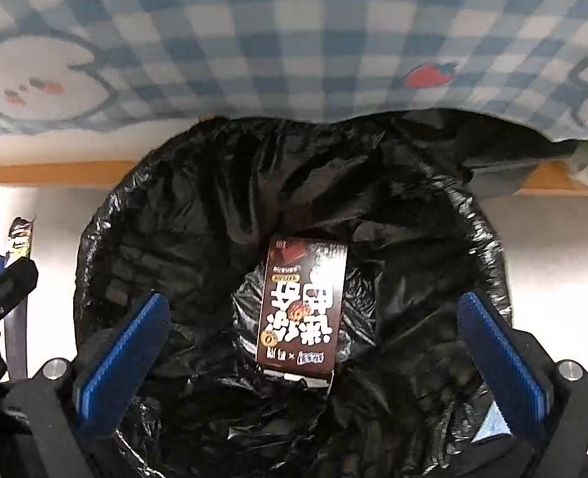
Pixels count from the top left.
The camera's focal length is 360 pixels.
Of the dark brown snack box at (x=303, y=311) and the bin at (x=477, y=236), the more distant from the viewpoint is the dark brown snack box.
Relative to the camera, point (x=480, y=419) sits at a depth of 18 cm.
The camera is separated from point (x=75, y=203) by 52 cm.
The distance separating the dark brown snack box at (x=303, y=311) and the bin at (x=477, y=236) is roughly 24 cm.
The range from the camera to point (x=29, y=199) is 54 cm.
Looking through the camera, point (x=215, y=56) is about 12 cm away.
